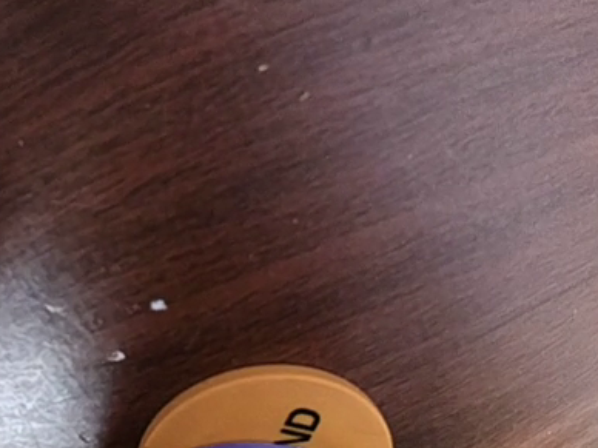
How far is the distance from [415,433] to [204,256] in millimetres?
56

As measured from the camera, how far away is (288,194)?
3.09 inches

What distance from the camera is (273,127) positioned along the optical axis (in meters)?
0.075

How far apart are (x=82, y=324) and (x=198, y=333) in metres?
0.019

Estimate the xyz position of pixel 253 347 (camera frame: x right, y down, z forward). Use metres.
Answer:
(-0.007, 0.020, 0.084)

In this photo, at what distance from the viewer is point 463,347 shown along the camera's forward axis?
0.093 metres

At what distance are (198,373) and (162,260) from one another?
0.021 metres

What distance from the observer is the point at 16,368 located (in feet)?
0.253

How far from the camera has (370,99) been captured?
0.077 meters

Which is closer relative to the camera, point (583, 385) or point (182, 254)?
point (182, 254)

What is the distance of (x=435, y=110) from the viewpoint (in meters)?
0.080

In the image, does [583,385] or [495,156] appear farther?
[583,385]

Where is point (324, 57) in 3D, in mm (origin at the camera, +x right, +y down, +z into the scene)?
(4, -24, 74)

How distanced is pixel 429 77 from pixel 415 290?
0.035 m

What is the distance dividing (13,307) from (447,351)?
0.250 feet

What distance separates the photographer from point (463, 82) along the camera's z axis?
3.13 inches

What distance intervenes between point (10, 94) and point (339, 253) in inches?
2.20

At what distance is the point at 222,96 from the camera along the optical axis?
0.073 m

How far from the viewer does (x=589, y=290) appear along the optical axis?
0.317 ft

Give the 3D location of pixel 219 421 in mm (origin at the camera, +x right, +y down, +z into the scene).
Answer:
(-13, 33, 83)
